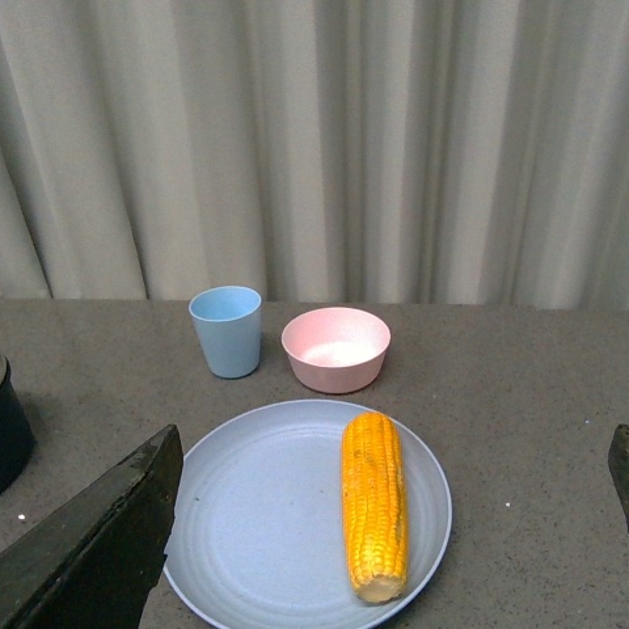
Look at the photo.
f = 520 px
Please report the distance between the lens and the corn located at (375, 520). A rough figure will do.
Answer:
~36 cm.
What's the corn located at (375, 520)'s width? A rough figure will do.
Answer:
~5 cm.
